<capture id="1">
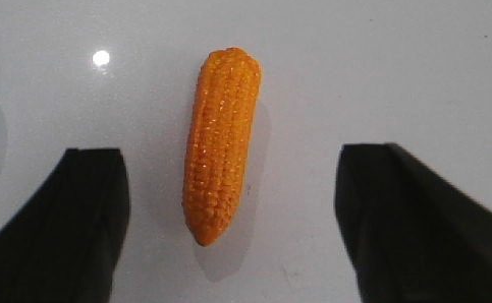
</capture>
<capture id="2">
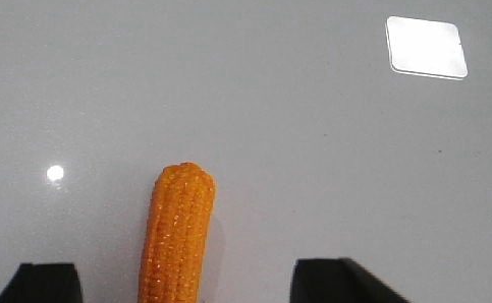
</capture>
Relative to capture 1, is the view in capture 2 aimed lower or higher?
higher
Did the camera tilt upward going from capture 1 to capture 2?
yes
